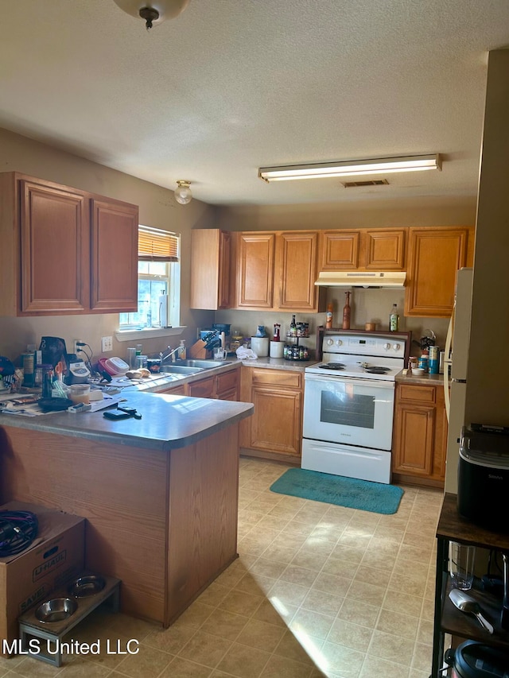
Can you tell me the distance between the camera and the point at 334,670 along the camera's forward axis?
2.03 metres

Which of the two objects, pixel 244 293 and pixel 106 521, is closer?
pixel 106 521

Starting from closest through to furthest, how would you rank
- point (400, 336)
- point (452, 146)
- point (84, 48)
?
point (84, 48)
point (452, 146)
point (400, 336)

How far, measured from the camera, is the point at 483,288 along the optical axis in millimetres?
2010

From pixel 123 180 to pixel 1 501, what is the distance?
2.48 meters

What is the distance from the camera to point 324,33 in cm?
178

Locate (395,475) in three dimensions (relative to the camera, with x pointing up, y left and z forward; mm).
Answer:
(-1163, -1200, 4215)

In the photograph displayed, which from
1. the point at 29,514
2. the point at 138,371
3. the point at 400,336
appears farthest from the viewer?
the point at 400,336

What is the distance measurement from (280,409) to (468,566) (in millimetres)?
2663

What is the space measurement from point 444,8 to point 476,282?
0.98 meters

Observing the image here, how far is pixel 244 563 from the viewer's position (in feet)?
9.30

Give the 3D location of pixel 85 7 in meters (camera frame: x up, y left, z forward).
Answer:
(1.11, 0.56, 1.65)

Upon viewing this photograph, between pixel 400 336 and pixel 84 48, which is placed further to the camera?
pixel 400 336

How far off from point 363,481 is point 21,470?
271cm

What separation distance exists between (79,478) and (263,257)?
295cm

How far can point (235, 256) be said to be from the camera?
4953mm

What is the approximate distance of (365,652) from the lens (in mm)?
2143

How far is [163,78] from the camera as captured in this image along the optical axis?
2182 millimetres

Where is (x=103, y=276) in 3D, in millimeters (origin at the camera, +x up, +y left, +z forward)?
(408, 978, 3217)

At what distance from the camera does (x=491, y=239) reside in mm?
1994

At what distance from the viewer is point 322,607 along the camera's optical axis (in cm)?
245

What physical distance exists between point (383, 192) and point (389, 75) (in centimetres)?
226

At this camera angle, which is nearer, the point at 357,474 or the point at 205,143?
the point at 205,143
